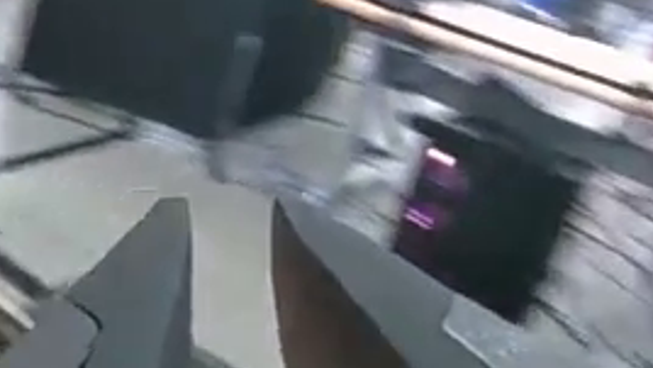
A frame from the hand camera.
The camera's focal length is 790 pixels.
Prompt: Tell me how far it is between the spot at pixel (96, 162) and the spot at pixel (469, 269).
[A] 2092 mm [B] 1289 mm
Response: B

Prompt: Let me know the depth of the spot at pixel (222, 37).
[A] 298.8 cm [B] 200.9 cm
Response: A

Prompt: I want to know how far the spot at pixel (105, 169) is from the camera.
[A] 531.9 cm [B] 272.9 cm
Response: B

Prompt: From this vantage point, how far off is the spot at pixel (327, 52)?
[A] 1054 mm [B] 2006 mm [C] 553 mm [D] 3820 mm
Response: D

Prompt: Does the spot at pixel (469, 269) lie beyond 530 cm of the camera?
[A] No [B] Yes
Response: A

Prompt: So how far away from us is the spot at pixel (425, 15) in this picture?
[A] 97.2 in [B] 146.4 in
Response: A

